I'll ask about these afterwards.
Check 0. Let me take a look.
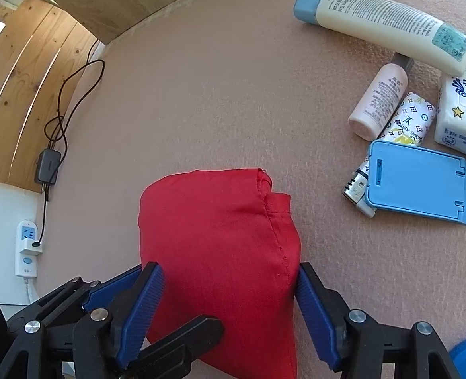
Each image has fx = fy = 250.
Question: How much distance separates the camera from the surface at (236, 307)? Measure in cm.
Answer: 10.4

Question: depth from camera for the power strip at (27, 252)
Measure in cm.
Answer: 35.8

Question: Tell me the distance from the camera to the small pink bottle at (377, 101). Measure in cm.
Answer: 11.5

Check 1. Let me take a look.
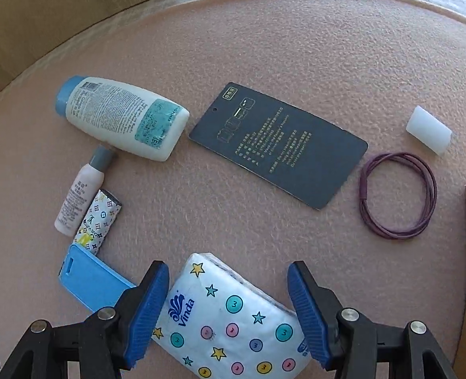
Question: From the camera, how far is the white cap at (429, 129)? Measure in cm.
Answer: 10.9

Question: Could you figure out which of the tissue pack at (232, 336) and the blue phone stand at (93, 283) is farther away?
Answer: blue phone stand

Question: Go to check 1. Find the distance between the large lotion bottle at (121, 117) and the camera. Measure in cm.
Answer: 14.4

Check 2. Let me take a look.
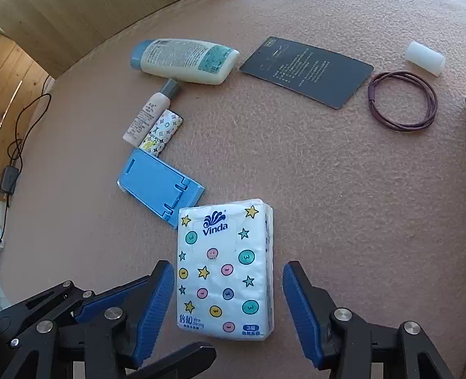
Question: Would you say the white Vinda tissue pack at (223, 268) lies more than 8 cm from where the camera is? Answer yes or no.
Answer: yes

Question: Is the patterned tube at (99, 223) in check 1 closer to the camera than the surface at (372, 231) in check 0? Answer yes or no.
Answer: no

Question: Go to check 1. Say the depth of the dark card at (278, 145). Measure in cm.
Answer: 13.8

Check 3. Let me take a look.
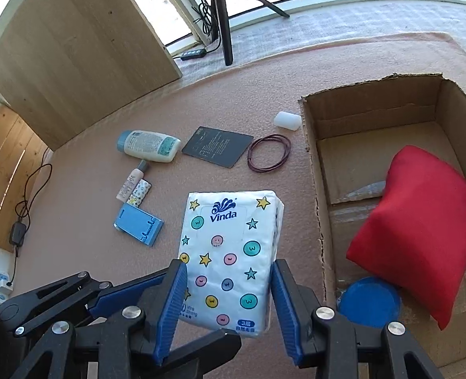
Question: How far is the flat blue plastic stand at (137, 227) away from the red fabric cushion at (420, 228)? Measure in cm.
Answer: 30.8

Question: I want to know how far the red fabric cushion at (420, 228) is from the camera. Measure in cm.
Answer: 12.8

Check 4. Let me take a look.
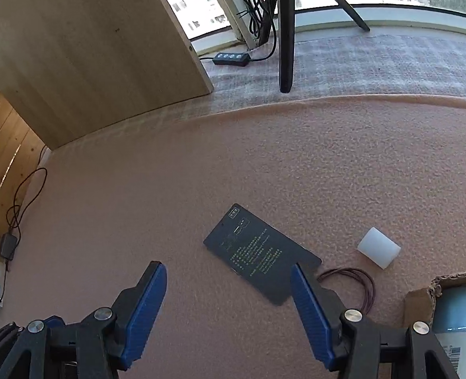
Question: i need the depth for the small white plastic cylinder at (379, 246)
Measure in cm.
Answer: 15.3

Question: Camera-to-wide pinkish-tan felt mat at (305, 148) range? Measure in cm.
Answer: 23.0

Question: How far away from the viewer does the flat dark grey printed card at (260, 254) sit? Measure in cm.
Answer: 19.9

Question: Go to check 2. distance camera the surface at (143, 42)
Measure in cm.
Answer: 23.9

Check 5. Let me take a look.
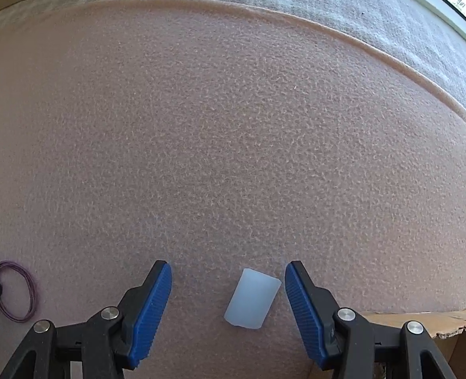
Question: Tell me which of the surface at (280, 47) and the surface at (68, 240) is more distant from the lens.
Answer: surface at (280, 47)

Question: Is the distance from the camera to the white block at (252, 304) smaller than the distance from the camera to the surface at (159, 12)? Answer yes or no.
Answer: yes

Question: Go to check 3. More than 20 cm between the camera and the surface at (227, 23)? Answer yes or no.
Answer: yes

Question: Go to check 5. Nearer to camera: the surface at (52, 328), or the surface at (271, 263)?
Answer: surface at (52, 328)

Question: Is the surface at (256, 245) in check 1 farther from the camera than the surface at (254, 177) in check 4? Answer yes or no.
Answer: no

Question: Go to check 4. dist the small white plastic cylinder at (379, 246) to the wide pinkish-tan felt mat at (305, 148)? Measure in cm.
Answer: 11.7

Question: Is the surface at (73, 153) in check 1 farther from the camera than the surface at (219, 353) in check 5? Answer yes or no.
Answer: yes

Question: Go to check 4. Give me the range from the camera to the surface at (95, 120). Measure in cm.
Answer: 43.4

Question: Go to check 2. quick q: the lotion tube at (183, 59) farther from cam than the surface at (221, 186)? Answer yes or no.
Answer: yes

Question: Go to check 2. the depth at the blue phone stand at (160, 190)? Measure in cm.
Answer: 18.1

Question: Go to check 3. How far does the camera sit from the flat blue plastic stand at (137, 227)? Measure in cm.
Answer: 30.3

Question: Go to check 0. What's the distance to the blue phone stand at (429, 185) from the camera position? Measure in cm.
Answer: 9.9

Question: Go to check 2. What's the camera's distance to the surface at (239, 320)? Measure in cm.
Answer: 11.0

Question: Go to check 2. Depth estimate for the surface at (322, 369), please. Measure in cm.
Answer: 5.9

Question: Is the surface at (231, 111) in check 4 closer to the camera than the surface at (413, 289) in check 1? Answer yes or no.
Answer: no

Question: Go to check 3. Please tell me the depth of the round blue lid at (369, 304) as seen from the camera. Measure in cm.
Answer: 14.6

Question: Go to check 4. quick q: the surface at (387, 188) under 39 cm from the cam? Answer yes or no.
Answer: yes

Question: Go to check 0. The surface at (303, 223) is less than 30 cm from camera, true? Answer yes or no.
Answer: yes

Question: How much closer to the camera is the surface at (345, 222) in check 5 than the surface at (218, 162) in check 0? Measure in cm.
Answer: 5.1

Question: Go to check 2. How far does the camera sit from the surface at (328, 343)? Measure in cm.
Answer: 6.3

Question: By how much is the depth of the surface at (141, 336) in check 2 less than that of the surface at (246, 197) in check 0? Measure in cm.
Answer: 4.6

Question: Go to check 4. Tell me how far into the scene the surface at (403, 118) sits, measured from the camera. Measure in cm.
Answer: 19.8

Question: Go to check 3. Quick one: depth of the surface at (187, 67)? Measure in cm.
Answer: 47.5

